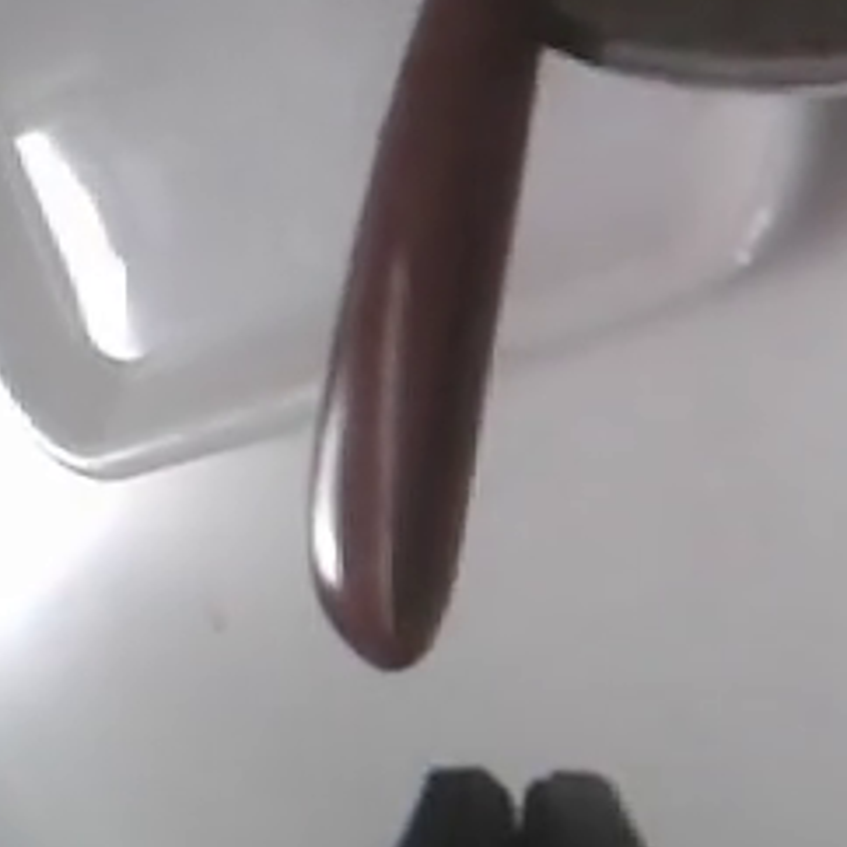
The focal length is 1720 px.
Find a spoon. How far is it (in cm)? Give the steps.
Pixel: (400, 428)
Opposite edges: (369, 189), (517, 214)
Apparent size = √((517 - 369)² + (214 - 189)²) = 150 px
True size ≈ 1.3 cm
Depth = focal length · true size / apparent size = 1720 · 1.3 / 150 = 14.9 cm
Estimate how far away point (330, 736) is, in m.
0.30
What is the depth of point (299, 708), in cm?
30.0
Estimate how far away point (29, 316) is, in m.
0.33
